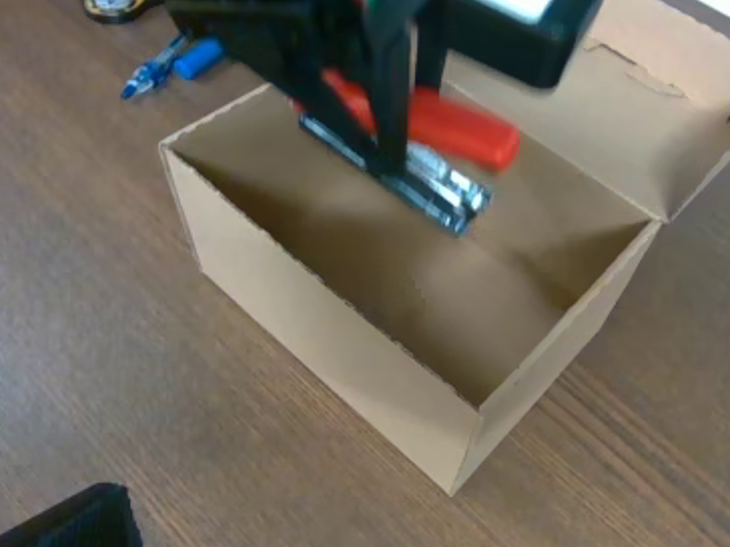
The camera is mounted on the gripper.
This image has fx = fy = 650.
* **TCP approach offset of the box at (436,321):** 0.26 meters
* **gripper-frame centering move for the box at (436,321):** left 0.01 meters; down 0.11 meters
